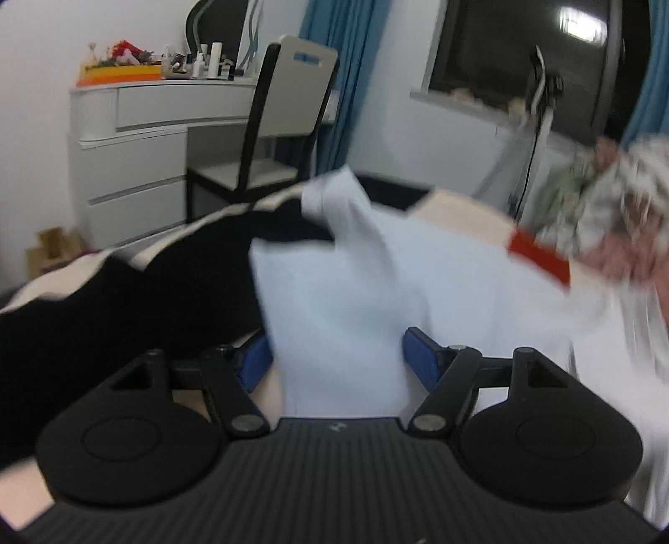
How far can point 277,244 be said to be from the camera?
203 millimetres

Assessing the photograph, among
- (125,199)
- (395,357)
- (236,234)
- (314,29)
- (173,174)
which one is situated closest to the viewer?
(395,357)

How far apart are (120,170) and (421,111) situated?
1.326 meters

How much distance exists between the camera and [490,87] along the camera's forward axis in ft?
3.999

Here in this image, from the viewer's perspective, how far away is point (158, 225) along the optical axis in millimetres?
923

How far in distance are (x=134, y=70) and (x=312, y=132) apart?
73.4 cm

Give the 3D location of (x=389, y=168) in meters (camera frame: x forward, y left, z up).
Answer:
(1.558, -0.258, 0.476)

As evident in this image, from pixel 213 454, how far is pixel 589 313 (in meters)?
0.327

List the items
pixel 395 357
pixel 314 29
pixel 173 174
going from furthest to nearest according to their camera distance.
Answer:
pixel 314 29 → pixel 173 174 → pixel 395 357

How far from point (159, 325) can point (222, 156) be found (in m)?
1.318

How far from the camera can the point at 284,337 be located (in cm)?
13.9

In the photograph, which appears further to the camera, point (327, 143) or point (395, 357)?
point (327, 143)

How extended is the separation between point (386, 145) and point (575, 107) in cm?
101.8

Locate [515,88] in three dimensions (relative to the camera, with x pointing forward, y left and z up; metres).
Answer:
(1.152, -0.840, 0.825)

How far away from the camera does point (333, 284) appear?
15.7 cm

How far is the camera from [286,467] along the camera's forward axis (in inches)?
1.79

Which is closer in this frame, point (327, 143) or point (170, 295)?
point (170, 295)

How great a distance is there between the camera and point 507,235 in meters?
0.325

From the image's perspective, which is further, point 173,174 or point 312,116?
point 312,116

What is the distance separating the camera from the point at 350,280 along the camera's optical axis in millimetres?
161

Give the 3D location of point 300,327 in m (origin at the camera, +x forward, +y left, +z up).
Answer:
(0.143, 0.019, -0.032)

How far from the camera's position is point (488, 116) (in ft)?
3.969

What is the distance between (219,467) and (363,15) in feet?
5.759
